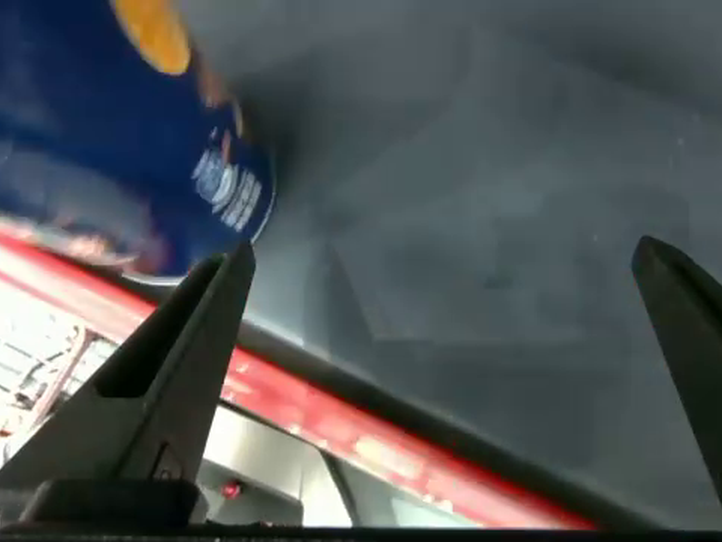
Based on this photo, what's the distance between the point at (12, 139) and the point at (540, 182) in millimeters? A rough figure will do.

151mm

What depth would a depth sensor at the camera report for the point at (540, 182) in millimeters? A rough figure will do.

174mm

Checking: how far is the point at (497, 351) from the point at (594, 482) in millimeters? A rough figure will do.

50mm

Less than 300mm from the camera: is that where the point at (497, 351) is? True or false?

true

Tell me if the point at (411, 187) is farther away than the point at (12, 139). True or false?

true

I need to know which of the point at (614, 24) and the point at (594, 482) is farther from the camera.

the point at (614, 24)

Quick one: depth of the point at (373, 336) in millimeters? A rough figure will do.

165mm

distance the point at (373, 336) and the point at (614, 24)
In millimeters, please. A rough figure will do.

155mm

